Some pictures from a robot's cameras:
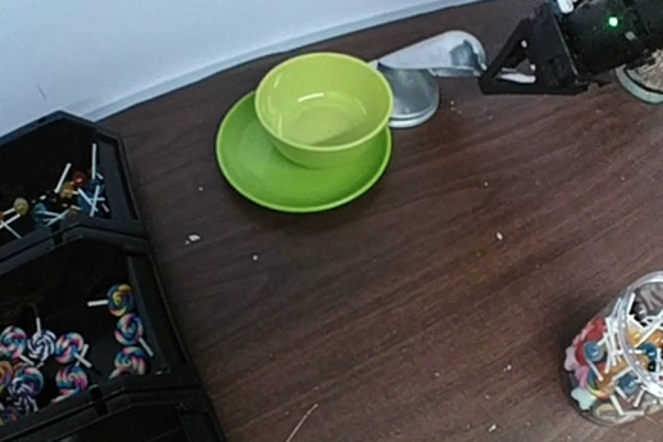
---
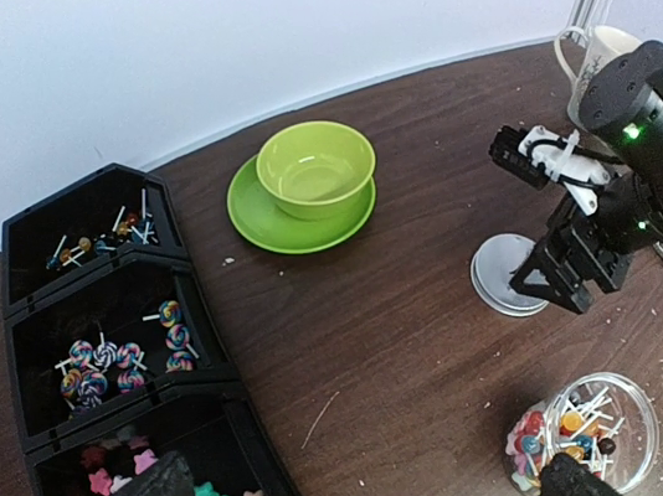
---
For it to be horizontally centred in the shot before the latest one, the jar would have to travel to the left.
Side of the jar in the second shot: right.
